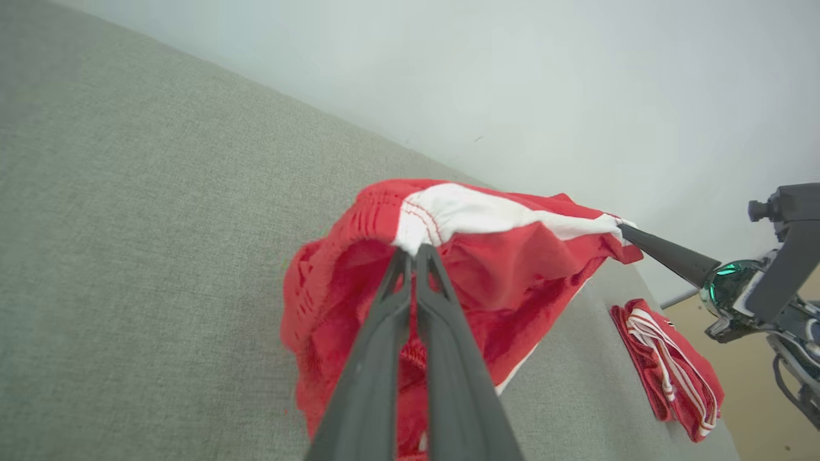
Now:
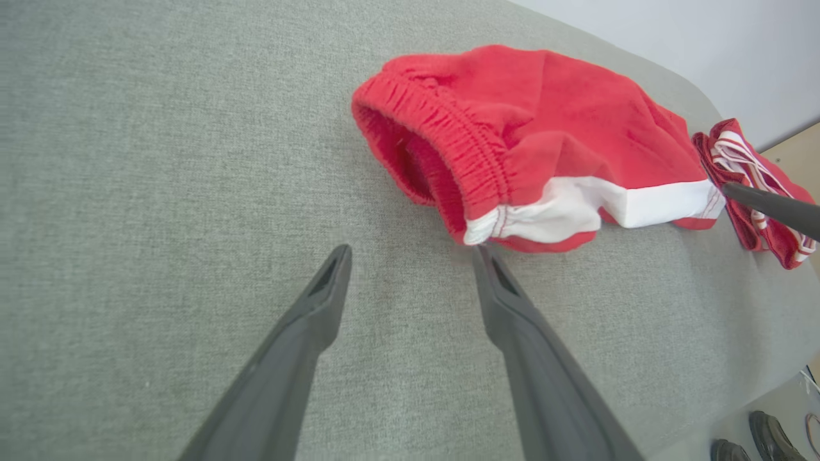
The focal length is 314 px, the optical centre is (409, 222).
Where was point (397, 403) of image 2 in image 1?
out of view
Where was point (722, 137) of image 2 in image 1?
[635, 313]
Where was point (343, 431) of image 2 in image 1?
out of view
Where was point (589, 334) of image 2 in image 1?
out of view
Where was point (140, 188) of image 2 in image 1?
[117, 370]
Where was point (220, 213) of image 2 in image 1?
[183, 398]
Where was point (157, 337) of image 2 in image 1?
out of view
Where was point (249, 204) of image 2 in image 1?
[210, 390]
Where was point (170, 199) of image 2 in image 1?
[141, 382]
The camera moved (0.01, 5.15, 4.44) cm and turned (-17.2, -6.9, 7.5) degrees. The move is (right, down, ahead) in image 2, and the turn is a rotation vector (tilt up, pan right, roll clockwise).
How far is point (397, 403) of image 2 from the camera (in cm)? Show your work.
Match in image 1: out of view, so can't triangulate
Estimated depth ≈ 13.6 cm
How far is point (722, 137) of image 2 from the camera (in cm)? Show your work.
Match in image 1: (635, 313)
Lens distortion: too large to triangulate
Estimated depth ≈ 31.2 cm
